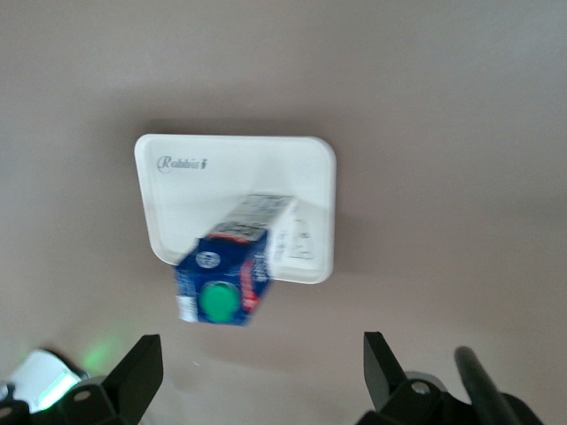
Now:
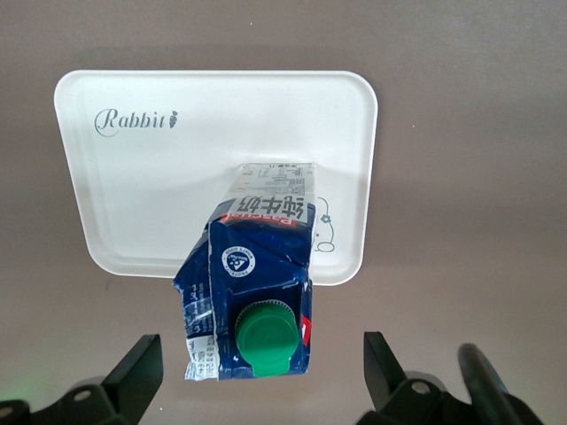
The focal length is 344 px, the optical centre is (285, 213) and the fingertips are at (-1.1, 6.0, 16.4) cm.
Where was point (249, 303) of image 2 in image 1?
[211, 283]
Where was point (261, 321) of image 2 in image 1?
[214, 292]
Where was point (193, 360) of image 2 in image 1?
[182, 308]
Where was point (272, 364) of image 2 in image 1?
[220, 315]
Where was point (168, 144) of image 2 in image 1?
[201, 180]
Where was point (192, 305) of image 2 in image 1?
[183, 280]
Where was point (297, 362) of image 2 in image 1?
[237, 317]
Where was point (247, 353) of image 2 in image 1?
[207, 308]
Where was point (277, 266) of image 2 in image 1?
[227, 264]
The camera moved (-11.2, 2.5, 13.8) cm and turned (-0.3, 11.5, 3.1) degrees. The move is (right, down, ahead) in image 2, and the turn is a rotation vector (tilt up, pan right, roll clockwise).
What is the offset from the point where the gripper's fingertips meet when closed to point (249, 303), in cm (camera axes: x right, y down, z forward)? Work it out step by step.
Match in image 1: (211, 283)
Lens distortion: small
Without the rotation = (211, 283) rotated by (0.3, -11.5, -3.1) degrees = (139, 292)
Shift in x = 139 - 249 = -110 px
Pixels from centre = 139 - 285 = -146 px
Depth = (focal length * move right - pixels from centre * move ahead) / shift = (344 * (-11.2) - (-146) * 13.8) / (-110) = (-3852.8 - (-2014.8)) / (-110) = -1838 / (-110) = 16.7 cm
Right of the camera = (x - centre x) * depth / focal length = (249 - 285) * 16.7 / 344 = -1.7 cm
Down from the camera = (y - centre y) * depth / focal length = (303 - 213) * 16.7 / 344 = 4.4 cm
From the fingertips = (right, down, depth) - fingertips = (-1.7, 4.4, 16.7) - (-1.1, 6.0, 16.4) = (-0.6, -1.6, 0.3) cm
Would the fingertips close on that exact spot? maybe
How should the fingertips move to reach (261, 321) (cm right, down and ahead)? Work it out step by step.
Match in image 1: (214, 292)
Lens distortion: small
Without the rotation = (214, 292) rotated by (0.3, -11.5, -3.1) degrees = (143, 301)
Shift in x = 143 - 261 = -118 px
Pixels from centre = 143 - 285 = -142 px
Depth = (focal length * move right - pixels from centre * move ahead) / shift = (344 * (-11.2) - (-142) * 13.8) / (-118) = (-3852.8 - (-1959.6)) / (-118) = -1893.2 / (-118) = 16.0 cm
Right of the camera = (x - centre x) * depth / focal length = (261 - 285) * 16.0 / 344 = -1.1 cm
Down from the camera = (y - centre y) * depth / focal length = (321 - 213) * 16.0 / 344 = 5.0 cm
From the fingertips = (right, down, depth) - fingertips = (-1.1, 5.0, 16.0) - (-1.1, 6.0, 16.4) = (0.0, -1.0, -0.4) cm
Would the fingertips close on that exact spot? yes
